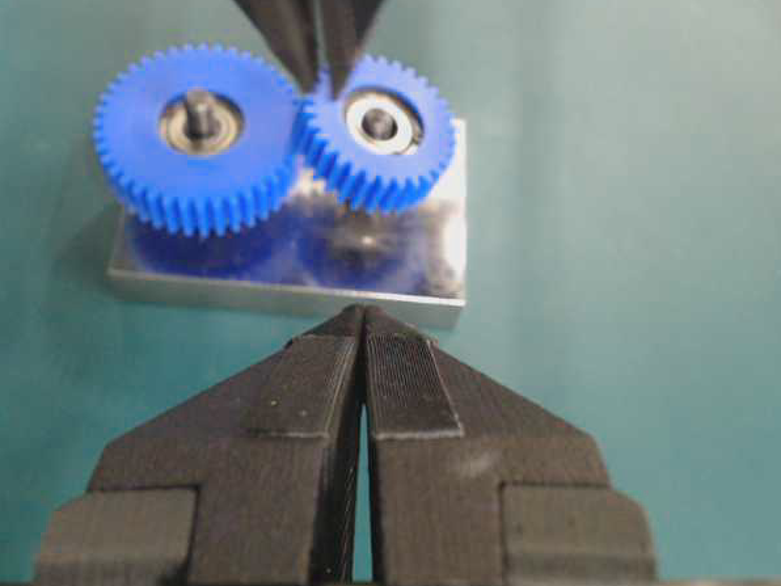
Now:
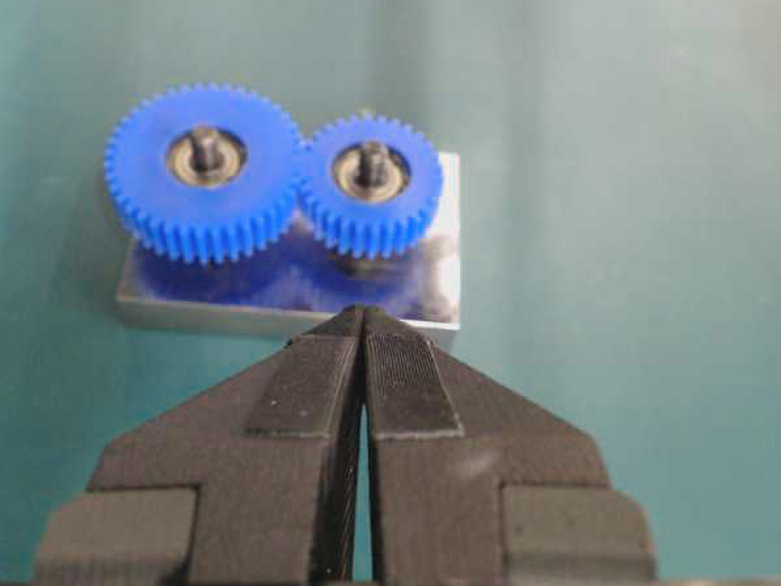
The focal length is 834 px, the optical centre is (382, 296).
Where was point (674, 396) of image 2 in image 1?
[688, 372]
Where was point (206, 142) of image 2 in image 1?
[200, 108]
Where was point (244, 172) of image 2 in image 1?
[241, 139]
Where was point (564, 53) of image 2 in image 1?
[573, 11]
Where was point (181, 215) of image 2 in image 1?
[176, 185]
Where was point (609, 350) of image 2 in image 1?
[622, 324]
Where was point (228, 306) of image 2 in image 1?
[226, 280]
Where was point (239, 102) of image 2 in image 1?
[234, 65]
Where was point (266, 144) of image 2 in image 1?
[264, 110]
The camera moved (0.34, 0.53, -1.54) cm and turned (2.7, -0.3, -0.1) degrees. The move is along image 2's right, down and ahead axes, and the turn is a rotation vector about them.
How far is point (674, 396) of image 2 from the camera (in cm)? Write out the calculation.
In image 1: (688, 372)
Lens distortion: small
Corrected for the turn = (688, 372) rotated by (-2.7, 0.3, 0.1) degrees = (694, 413)
Disparity in x = 694 - 674 = 20 px
Pixels from centre = 694 - 382 = 312 px
Depth = (focal length · move right - pixels from centre · move ahead) / disparity = (834 · 0.34 - 312 · (-1.54)) / 20 = (283.56 - (-480.48)) / 20 = 764.04 / 20 = 38.2 cm
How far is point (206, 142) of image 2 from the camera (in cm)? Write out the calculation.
In image 1: (200, 108)
Lens distortion: small
Corrected for the turn = (200, 108) rotated by (-2.7, 0.3, 0.1) degrees = (207, 149)
Disparity in y = 149 - 142 = 7 px, too small to triangulate
Depth ≈ 35.5 cm
